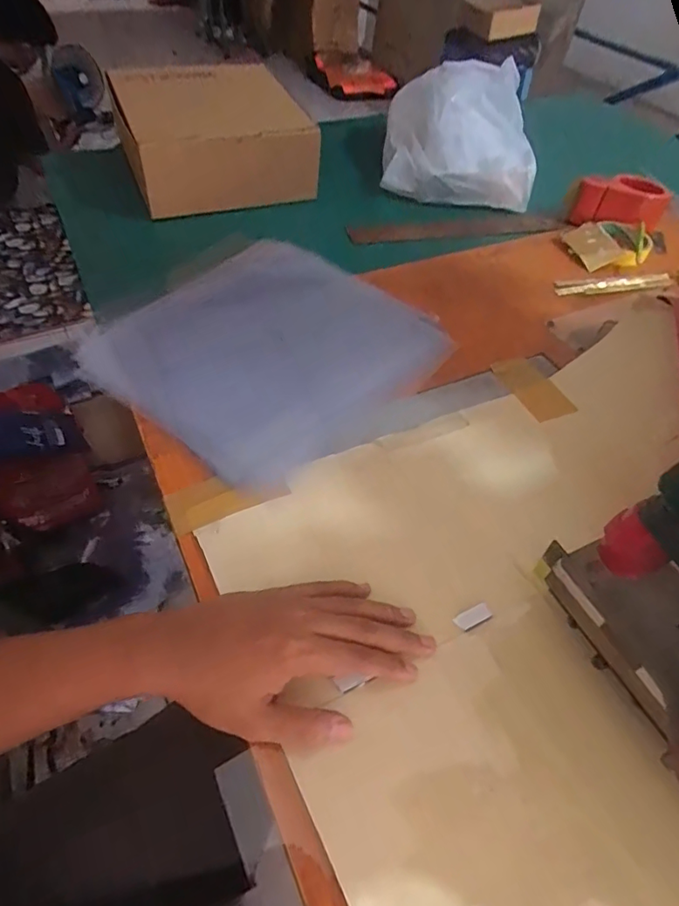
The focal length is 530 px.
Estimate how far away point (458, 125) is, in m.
0.787
